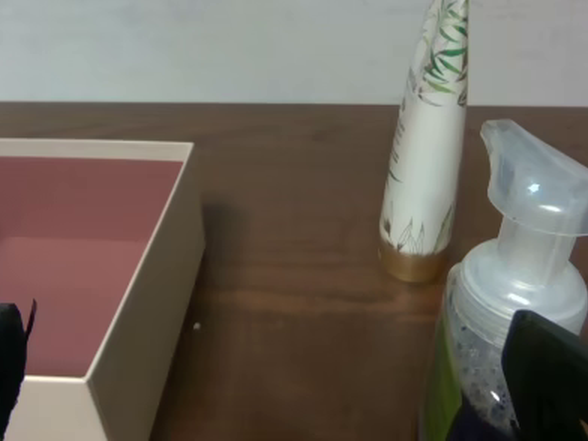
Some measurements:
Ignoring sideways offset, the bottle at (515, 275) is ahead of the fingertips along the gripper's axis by 2.4 inches.
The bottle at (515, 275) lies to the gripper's right.
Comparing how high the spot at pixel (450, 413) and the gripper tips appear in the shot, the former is lower.
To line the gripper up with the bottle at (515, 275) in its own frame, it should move 3.3 inches to the right and 1.1 inches down.
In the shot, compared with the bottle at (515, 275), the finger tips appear lower.
